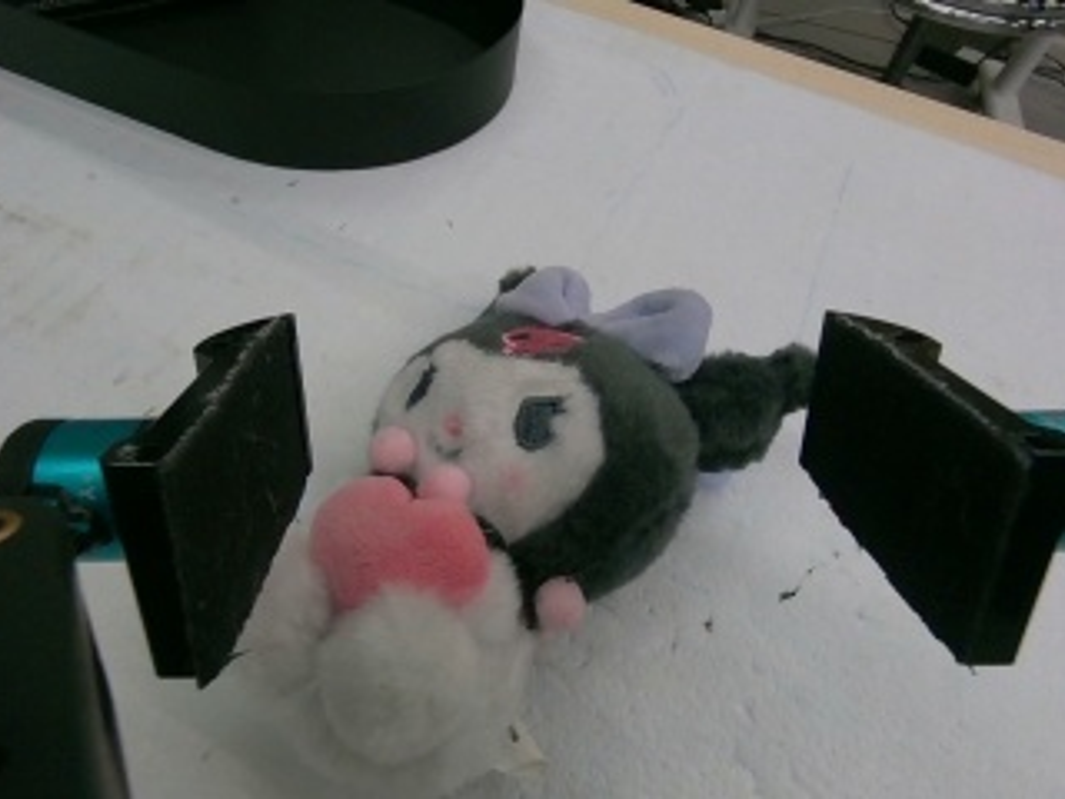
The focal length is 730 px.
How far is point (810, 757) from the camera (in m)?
0.150
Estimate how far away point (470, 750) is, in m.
0.118
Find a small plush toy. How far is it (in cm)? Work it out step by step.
Location: (560, 417)
Edge pixels: (302, 755), (680, 290)
Apparent size = √((680 − 302)² + (755 − 290)²) = 599 px
Actual size ≈ 11.7 cm
Distance from the camera = focal length × actual size / apparent size = 730 × 11.7 / 599 = 14.3 cm
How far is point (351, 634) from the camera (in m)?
0.108
